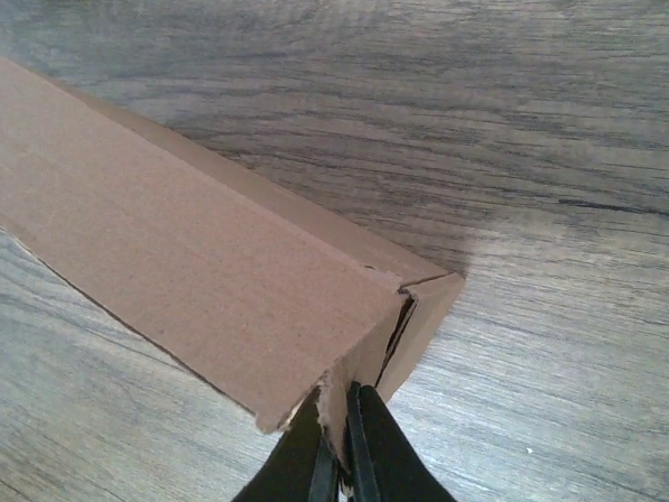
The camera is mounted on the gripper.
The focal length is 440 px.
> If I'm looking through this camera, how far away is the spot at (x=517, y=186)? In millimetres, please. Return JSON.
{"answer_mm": 175}
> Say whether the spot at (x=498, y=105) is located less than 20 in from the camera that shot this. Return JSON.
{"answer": true}
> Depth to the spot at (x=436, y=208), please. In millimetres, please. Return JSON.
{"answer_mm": 188}
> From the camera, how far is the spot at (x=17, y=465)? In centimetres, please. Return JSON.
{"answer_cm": 31.1}
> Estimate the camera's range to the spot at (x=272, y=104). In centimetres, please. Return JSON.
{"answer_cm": 21.7}
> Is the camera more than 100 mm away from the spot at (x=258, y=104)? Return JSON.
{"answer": true}
